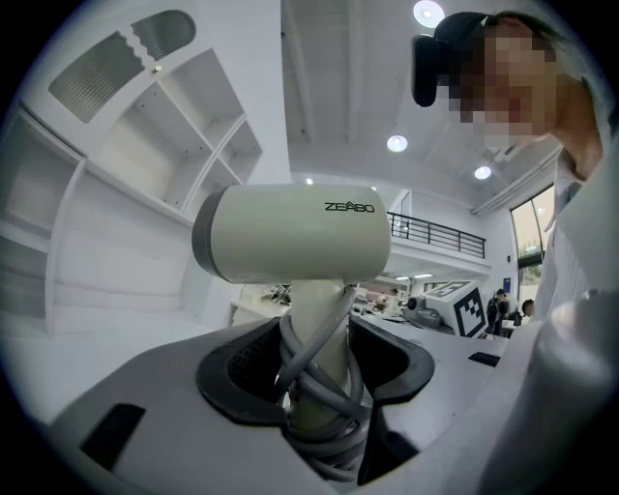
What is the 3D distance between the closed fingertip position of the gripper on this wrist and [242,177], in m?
0.970

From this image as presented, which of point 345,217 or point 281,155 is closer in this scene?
point 345,217

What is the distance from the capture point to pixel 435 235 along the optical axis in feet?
12.008

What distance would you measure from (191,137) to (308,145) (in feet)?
17.298

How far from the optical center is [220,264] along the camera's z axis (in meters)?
0.078

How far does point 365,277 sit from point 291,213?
5.9 centimetres

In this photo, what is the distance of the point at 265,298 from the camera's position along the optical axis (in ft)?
5.171

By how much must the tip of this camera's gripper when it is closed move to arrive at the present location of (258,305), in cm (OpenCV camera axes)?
(-54.5, 53.6, 127.0)

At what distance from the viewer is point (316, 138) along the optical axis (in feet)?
14.212

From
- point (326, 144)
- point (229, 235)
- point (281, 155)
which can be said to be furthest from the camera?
point (326, 144)

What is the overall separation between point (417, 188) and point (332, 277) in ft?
18.009

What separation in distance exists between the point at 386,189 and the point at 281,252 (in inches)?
227.90

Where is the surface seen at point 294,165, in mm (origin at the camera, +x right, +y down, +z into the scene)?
(-606, -2840, 4725)

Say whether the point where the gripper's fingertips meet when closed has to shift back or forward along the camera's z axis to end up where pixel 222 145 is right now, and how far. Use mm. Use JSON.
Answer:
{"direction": "forward", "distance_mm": 446}

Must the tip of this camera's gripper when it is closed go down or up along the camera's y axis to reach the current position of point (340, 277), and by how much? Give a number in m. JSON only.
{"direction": "up", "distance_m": 0.035}

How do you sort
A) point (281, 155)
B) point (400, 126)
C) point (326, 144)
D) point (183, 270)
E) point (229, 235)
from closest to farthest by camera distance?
point (229, 235) < point (183, 270) < point (281, 155) < point (400, 126) < point (326, 144)

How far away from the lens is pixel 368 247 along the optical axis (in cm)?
7.7

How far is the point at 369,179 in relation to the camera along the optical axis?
13.929ft

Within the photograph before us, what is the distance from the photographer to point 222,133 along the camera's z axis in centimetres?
55.2

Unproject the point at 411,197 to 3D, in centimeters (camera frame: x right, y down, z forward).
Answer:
(339.0, -168.0, 430.3)

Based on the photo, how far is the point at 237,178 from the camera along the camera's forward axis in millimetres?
723

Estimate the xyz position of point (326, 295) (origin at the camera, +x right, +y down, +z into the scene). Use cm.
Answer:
(0.8, 2.7, 7.8)

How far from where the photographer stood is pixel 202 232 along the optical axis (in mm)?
74

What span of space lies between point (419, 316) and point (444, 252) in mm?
4681

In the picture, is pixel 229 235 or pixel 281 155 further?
pixel 281 155

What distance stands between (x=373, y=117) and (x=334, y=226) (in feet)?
16.853

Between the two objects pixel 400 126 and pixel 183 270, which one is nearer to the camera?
pixel 183 270
